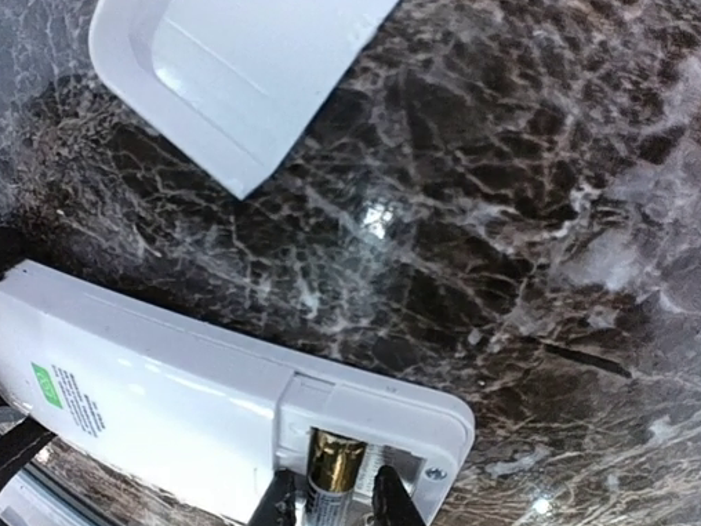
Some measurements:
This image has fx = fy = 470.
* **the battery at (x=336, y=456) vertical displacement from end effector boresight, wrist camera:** up 2 centimeters
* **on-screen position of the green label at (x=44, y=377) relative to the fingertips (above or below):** above
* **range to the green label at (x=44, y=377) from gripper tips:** 8 centimeters
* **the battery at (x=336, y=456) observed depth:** 8 centimeters
